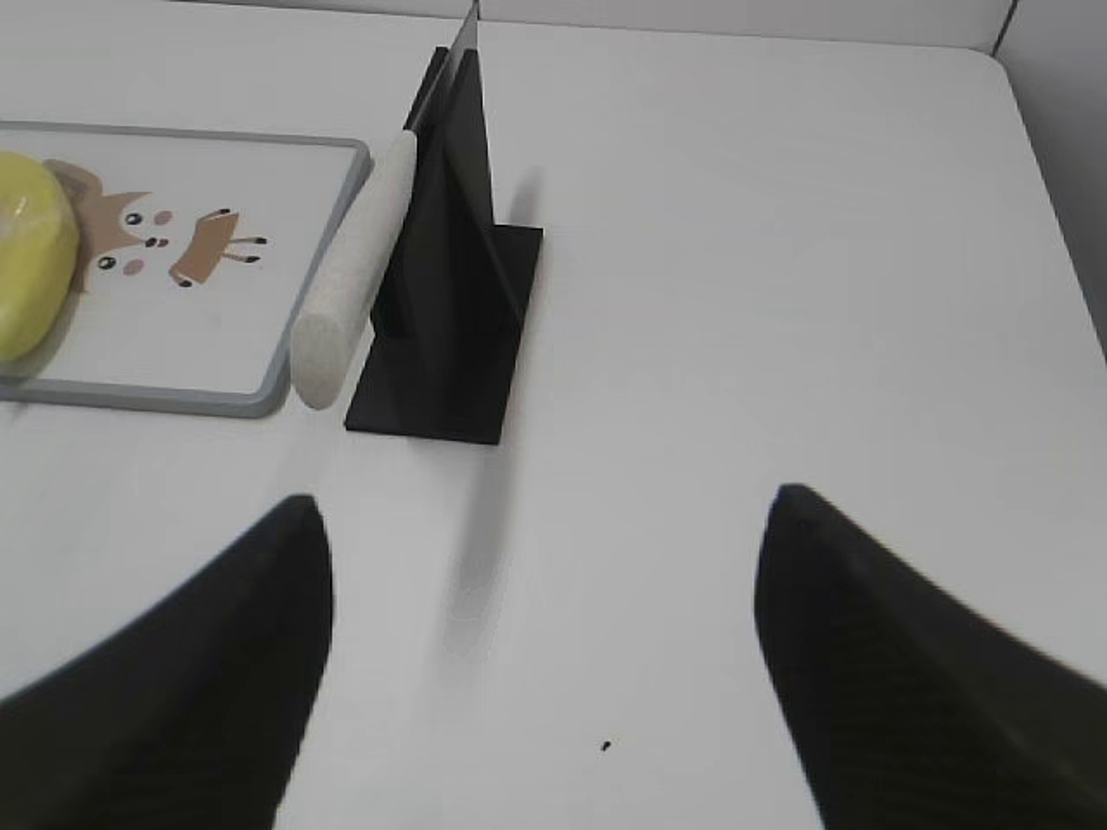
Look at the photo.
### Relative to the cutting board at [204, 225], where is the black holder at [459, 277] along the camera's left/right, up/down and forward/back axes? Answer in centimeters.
16.0 cm to the right / 4.2 cm down / 9.2 cm back

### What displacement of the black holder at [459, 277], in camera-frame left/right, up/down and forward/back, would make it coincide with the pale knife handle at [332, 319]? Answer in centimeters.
2.2 cm to the left / 3.1 cm down / 14.6 cm back

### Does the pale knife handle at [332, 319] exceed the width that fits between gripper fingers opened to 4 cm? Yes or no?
No

